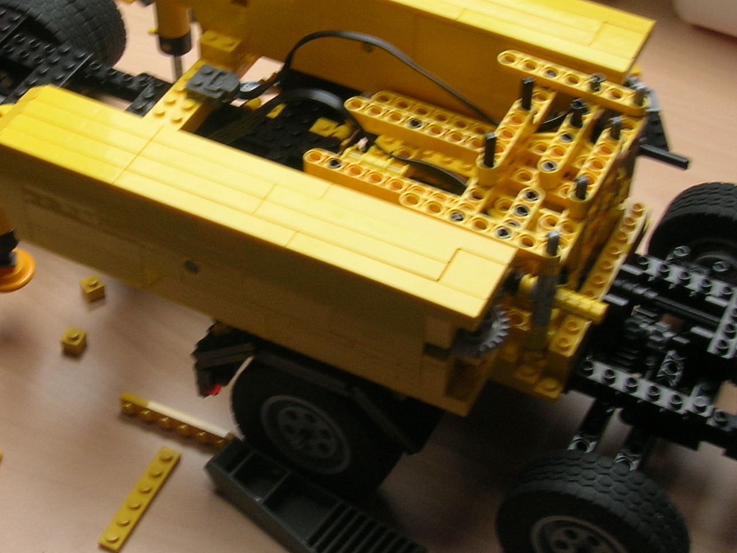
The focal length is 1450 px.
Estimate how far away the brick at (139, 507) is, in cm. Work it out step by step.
Opposite edges: (172, 448), (106, 549)
Physical size ≈ 4.5 cm
Size in pixels = √((172 - 106)² + (549 - 448)²) = 121 px
Depth = focal length · physical size / size in pixels = 1450 · 4.5 / 121 = 53.9 cm
